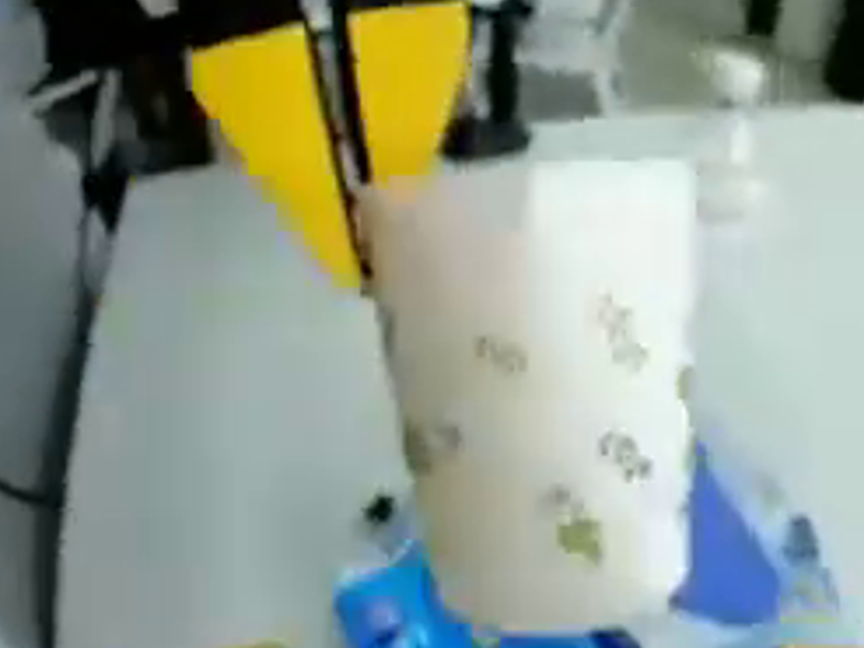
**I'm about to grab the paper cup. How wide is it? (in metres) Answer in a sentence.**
I'd estimate 0.048 metres.

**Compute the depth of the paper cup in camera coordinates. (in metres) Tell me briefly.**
Approximately 0.107 metres.

